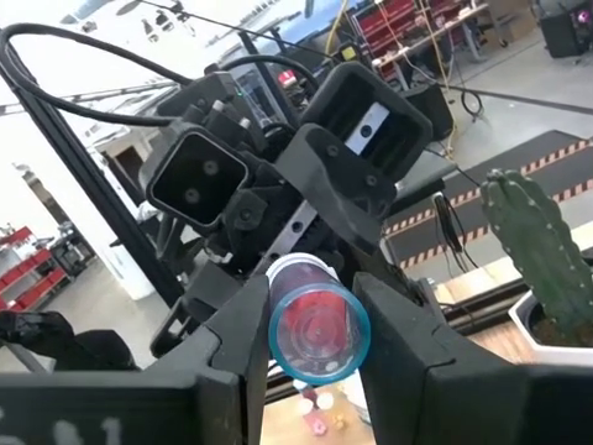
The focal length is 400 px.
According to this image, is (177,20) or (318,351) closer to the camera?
(318,351)

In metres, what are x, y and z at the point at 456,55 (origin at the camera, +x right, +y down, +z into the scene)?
(2.247, -2.365, 5.779)

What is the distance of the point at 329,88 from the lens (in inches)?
8.04

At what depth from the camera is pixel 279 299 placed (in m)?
0.087

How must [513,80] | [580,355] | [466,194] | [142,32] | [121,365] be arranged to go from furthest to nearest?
[513,80] → [142,32] → [466,194] → [121,365] → [580,355]

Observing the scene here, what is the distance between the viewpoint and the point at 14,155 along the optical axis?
4.559 m

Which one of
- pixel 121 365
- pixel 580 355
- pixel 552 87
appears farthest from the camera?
pixel 552 87

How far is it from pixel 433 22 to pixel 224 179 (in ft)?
19.449

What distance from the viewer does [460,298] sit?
32.54 inches

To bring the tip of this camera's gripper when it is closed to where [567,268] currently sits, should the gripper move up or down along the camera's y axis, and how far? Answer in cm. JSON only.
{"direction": "down", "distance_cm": 3.2}

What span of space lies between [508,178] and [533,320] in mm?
232

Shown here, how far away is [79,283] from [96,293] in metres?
0.639

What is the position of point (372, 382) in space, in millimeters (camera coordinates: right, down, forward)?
(16, 34, 86)

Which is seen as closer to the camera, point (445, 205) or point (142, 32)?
point (445, 205)

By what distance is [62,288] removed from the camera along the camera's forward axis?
5.352m

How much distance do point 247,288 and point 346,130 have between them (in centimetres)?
13.7

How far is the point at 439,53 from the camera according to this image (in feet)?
16.995

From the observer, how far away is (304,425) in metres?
0.681

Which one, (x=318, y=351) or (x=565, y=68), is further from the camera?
(x=565, y=68)

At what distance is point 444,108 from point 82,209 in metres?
3.958

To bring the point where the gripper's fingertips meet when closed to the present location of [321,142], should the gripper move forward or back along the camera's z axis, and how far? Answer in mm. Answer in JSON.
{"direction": "forward", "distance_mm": 81}

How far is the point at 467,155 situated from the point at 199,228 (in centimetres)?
384.0

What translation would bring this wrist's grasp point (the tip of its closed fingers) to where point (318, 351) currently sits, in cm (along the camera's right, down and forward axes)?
(0.2, 0.8, -2.5)

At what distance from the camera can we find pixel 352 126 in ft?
0.687

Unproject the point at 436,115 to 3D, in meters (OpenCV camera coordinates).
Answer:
(1.411, -1.083, 4.143)

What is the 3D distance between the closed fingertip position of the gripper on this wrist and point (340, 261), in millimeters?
133

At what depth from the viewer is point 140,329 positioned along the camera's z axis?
141.01 inches
